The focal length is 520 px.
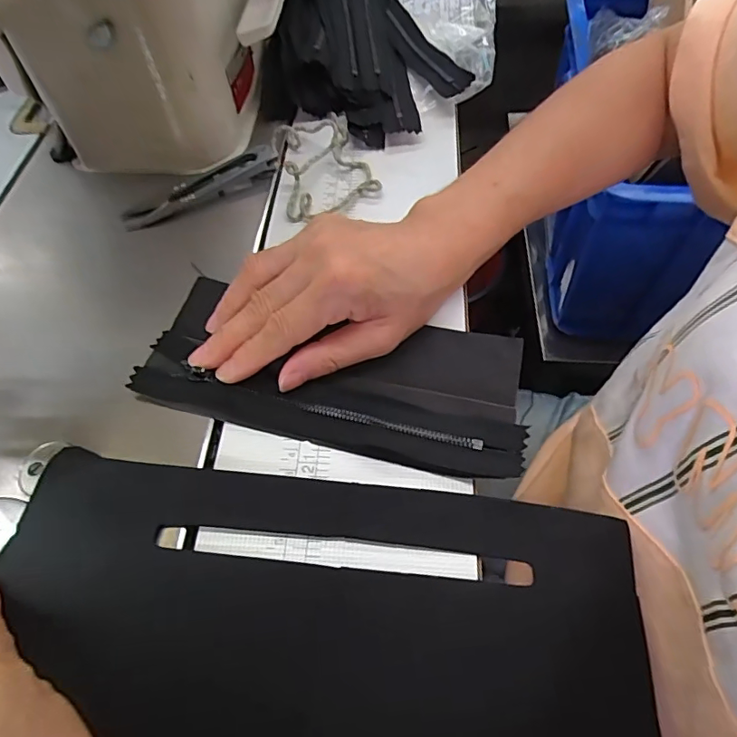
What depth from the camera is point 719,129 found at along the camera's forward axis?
0.277 m

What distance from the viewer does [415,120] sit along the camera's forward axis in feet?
1.170

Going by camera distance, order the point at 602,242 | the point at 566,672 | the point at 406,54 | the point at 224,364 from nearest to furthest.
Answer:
the point at 566,672 < the point at 224,364 < the point at 406,54 < the point at 602,242

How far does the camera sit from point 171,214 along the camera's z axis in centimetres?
32.6

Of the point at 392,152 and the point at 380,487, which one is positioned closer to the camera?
the point at 380,487

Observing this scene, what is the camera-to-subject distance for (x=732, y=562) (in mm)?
169

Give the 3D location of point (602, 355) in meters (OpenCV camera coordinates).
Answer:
(0.252, -0.014, 0.556)

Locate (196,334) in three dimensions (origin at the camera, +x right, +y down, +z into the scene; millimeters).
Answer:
(-92, -18, 276)

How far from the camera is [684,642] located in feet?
0.677

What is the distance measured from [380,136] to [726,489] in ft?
0.977

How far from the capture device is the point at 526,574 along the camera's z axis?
212mm

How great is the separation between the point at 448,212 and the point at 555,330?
1.175 feet

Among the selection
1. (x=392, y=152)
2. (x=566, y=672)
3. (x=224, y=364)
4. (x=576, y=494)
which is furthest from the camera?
(x=392, y=152)

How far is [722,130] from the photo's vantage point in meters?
0.277

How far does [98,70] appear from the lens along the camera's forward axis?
0.296m

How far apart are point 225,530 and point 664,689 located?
8.03 inches

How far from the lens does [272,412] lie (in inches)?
9.92

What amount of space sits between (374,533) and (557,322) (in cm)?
43.2

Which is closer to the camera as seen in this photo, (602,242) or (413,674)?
(413,674)

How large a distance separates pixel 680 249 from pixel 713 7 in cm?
22.1

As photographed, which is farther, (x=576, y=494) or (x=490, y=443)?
(x=576, y=494)

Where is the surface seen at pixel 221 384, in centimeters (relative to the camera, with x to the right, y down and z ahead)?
(-7.3, 0.8, 25.7)
